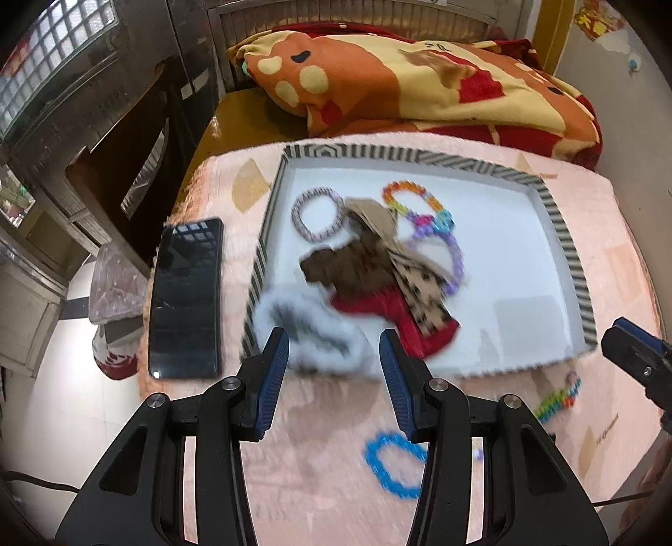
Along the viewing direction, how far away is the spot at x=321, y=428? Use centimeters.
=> 17.0
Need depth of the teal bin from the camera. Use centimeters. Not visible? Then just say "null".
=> null
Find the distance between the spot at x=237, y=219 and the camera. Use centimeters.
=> 25.2
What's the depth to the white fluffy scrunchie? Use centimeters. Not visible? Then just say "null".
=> 16.5
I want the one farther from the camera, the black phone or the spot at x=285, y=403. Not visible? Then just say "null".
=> black phone
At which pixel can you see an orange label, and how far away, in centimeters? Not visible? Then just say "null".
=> null
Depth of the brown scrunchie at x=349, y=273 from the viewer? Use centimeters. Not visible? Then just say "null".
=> 17.3
